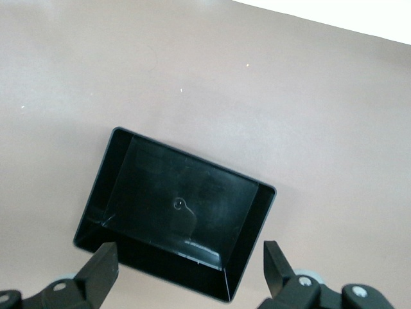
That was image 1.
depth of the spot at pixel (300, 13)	53.3 cm
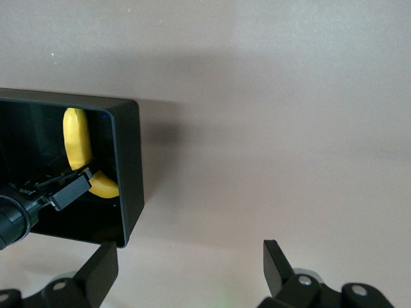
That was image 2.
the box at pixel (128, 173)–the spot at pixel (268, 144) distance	23.2 cm
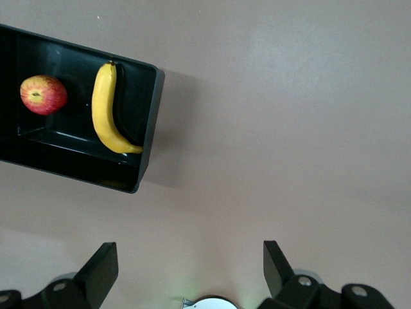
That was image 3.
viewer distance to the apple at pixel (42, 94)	46.1 cm
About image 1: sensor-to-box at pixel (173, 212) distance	55.9 cm
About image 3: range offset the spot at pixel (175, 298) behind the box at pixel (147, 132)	25.1 cm
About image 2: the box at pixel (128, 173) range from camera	39.8 cm
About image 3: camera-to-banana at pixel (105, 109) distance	49.2 cm
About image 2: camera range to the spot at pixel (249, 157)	42.2 cm
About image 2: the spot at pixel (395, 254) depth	44.9 cm
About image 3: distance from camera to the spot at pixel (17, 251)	66.3 cm
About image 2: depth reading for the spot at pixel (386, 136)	37.1 cm
